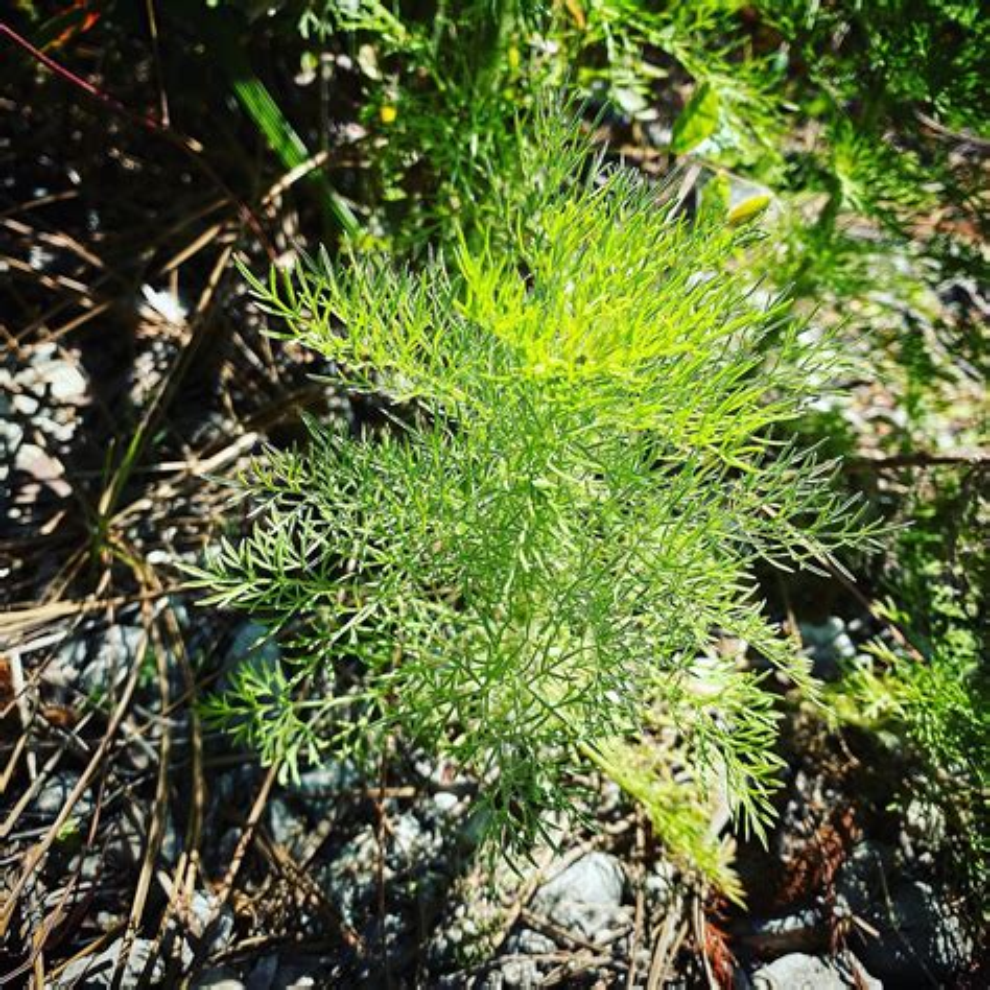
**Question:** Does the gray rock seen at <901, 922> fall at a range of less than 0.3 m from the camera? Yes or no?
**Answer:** No

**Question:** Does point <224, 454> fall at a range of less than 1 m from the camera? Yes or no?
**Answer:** Yes

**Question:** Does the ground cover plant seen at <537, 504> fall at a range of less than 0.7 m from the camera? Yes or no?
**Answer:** Yes

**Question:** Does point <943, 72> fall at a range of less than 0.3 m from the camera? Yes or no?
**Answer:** No

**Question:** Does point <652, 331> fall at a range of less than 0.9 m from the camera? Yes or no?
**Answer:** Yes

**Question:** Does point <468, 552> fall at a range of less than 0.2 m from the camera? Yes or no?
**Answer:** No

